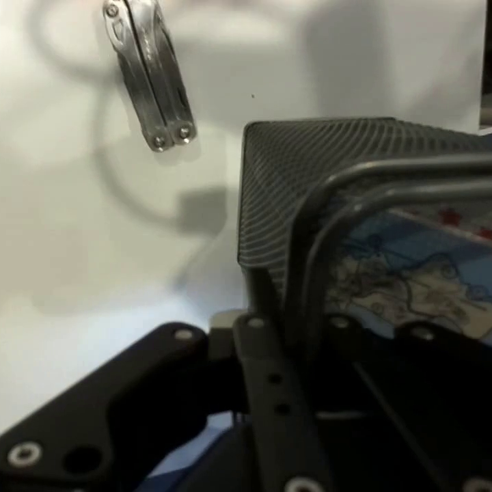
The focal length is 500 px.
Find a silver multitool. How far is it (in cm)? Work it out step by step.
Location: (151, 75)
Edge pixels: (122, 79), (177, 62)
Size in the image = sqrt((177 - 122)^2 + (79 - 62)^2) = 58 px
Real size ≈ 3.5 cm
Distance = focal length * real size / size in the image = 500 * 3.5 / 58 = 30.2 cm
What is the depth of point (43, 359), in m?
0.381
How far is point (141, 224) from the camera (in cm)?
35.1
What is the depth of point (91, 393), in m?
0.101
